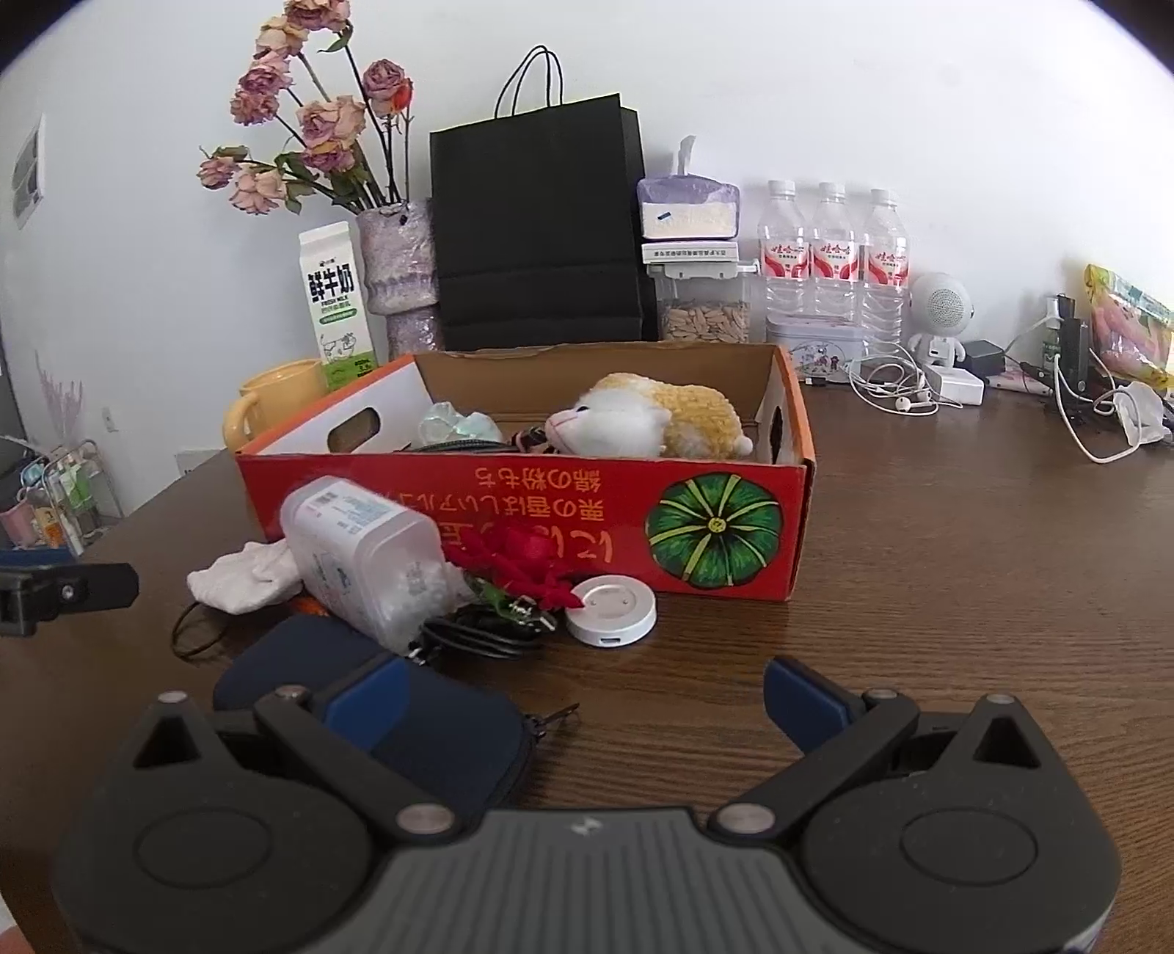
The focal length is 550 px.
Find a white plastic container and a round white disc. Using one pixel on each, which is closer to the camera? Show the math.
White plastic container: pixel (359, 557), depth ≈ 20.0 cm
Round white disc: pixel (612, 611), depth ≈ 23.6 cm
Depths: 20.0 < 23.6
Answer: white plastic container
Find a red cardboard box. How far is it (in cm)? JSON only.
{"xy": [551, 527], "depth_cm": 25.1}
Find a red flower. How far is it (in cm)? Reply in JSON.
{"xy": [521, 561], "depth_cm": 21.8}
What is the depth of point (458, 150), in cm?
52.5
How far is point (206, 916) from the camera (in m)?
0.033
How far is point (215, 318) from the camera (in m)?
0.860
